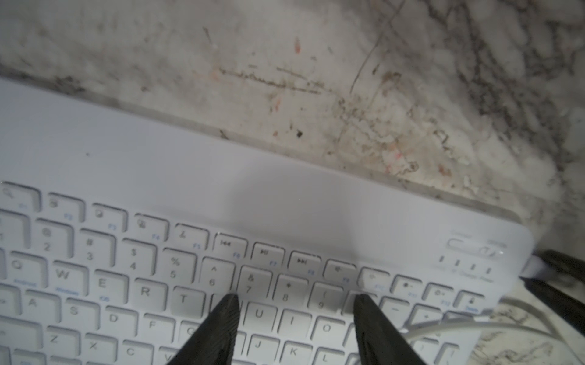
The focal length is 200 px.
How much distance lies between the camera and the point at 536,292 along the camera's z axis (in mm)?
100

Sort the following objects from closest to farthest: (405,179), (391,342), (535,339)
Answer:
(391,342) → (405,179) → (535,339)

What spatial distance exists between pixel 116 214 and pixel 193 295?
0.047 metres

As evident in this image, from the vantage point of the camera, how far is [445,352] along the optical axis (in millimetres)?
107

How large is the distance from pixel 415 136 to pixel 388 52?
0.105 feet

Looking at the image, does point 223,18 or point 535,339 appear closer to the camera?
point 223,18

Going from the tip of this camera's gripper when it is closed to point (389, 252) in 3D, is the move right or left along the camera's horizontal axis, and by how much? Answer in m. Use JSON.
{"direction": "right", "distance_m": 0.042}

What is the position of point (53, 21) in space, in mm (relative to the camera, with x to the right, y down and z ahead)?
(-87, -56, 74)

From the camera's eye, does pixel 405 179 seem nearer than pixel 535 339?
Yes

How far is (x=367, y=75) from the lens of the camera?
7.9 centimetres

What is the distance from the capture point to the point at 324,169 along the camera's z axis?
0.084 meters

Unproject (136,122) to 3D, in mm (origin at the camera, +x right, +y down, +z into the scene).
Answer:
(-61, -23, 79)

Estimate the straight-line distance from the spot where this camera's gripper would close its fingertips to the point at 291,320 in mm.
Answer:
11

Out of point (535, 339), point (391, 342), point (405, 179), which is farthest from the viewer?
point (535, 339)

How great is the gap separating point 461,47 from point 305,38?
2.35 inches

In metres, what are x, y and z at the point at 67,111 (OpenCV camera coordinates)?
(-0.086, -0.026, 0.078)

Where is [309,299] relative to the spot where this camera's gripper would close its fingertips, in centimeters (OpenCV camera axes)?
(0.7, 0.0, 0.2)

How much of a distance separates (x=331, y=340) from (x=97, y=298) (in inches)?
4.41

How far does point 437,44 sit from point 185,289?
14.2 cm

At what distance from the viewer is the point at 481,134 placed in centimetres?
8.4

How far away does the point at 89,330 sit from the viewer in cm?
9.9

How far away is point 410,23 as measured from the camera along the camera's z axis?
3.02 inches

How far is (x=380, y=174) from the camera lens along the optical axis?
0.284ft

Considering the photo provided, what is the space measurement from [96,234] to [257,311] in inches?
3.05

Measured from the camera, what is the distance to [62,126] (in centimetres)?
7.9

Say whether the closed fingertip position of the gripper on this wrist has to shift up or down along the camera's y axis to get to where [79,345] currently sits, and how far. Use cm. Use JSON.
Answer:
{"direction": "down", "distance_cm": 2.3}
